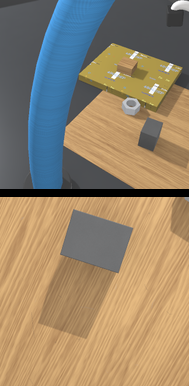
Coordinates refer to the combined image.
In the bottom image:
Who's farther from the camera here, the surface at (121, 301) or the block at pixel (96, 241)? Answer: surface at (121, 301)
For the log: distance between the surface at (166, 376) and the block at pixel (96, 241) (centimeters)? Just the number. Answer: 14.9
Quick sanity check: the surface at (78, 206) more than 35 centimeters out from the camera? Answer: No
